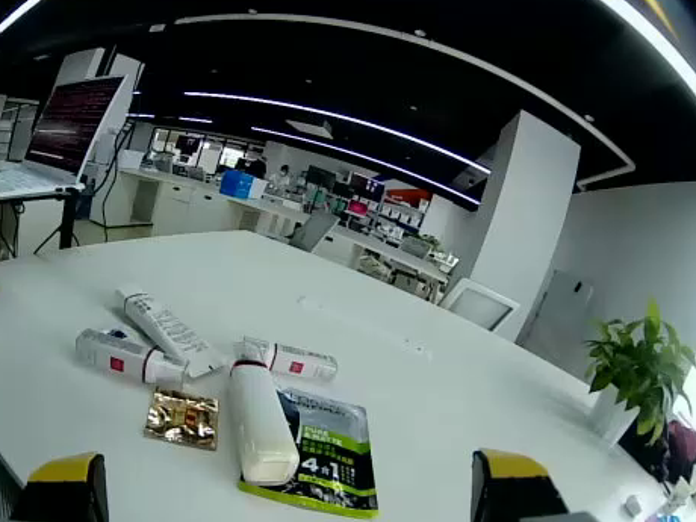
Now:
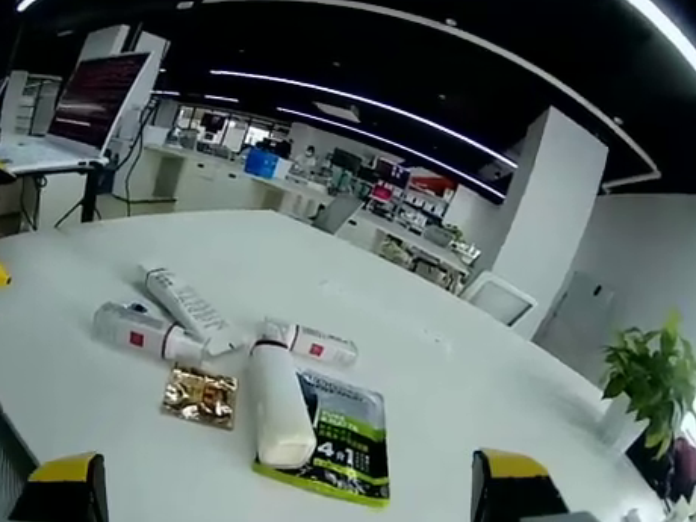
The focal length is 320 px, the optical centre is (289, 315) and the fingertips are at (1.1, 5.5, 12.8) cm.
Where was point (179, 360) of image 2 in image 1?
[160, 384]
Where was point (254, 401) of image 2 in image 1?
[236, 421]
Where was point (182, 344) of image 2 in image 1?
[162, 367]
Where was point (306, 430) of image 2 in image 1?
[289, 447]
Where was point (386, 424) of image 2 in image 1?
[369, 436]
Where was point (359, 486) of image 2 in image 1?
[346, 499]
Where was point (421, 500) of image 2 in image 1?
[410, 509]
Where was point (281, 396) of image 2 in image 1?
[263, 414]
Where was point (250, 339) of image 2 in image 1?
[229, 360]
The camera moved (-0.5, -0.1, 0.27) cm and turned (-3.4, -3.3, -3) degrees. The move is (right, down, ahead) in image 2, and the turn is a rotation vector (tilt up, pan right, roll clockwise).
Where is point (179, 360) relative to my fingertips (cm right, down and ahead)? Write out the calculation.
Same point in image 1: (160, 384)
Lens distortion: small
With the camera's turn undone = (160, 384) rotated by (3.4, 3.3, 3) degrees = (179, 357)
Shift in y = 357 − 360 = -3 px, too small to triangulate
Depth ≈ 29.5 cm
Right of the camera ≈ -10.7 cm
Down from the camera ≈ 4.4 cm
From the fingertips = (right, down, depth) − fingertips = (-10.7, 4.4, 29.5) − (1.1, 5.5, 12.8) = (-11.8, -1.1, 16.7) cm
Between the fingers? no
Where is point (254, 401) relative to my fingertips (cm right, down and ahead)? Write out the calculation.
Same point in image 1: (236, 421)
Lens distortion: small
With the camera's turn undone = (236, 421) rotated by (3.4, 3.3, 3) degrees = (251, 397)
Shift in y = 397 − 401 = -4 px, too small to triangulate
Depth ≈ 26.5 cm
Right of the camera ≈ -3.0 cm
Down from the camera ≈ 7.3 cm
From the fingertips = (right, down, depth) − fingertips = (-3.0, 7.3, 26.5) − (1.1, 5.5, 12.8) = (-4.1, 1.8, 13.7) cm
Between the fingers? no
